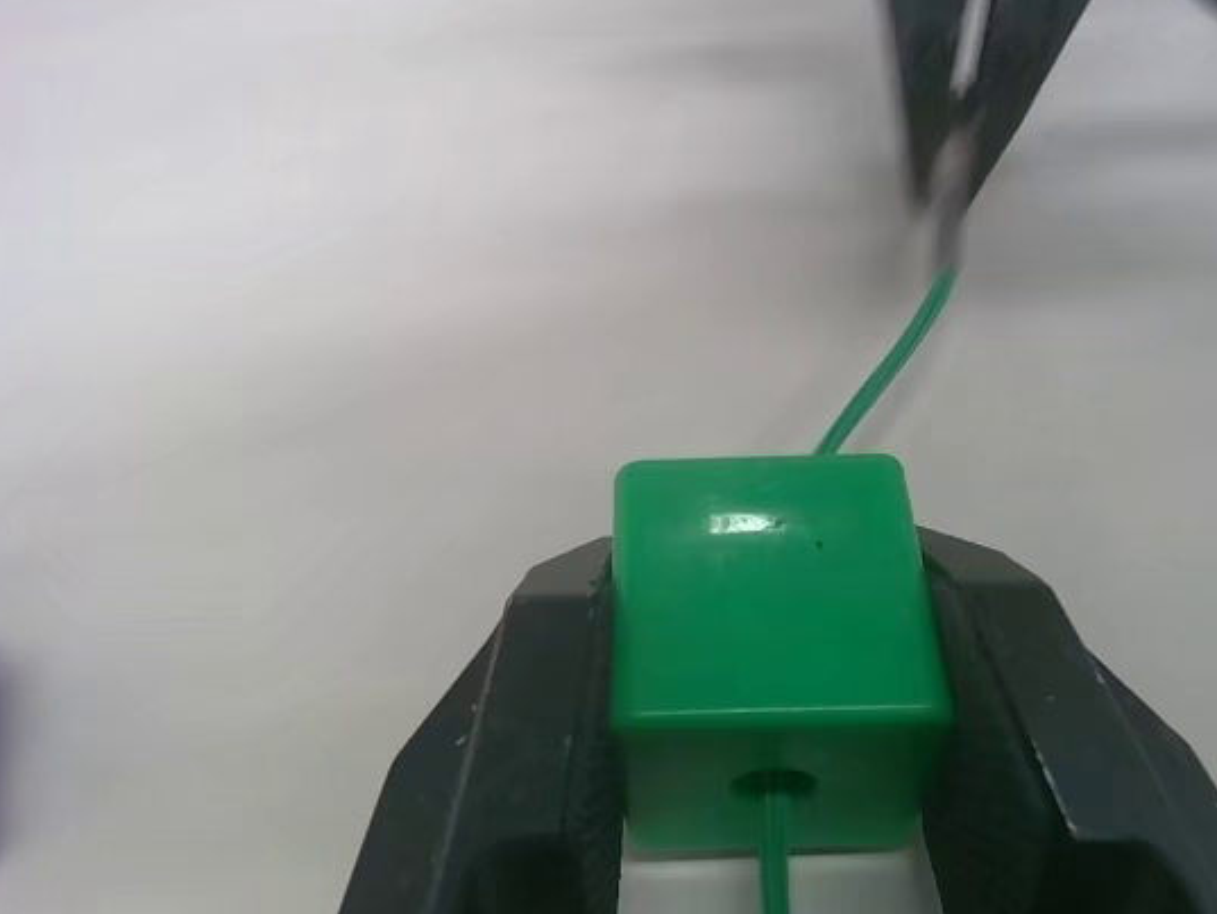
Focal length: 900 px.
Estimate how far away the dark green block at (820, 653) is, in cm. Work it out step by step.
Physical size ≈ 2.7 cm
Endpoints: (613, 653), (937, 653)
Size in pixels = 937 - 613 = 324 px
Depth = focal length × physical size / size in pixels = 900 × 2.7 / 324 = 7.5 cm
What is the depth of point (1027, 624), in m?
0.071
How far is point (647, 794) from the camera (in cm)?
8.1
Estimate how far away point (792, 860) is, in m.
0.089
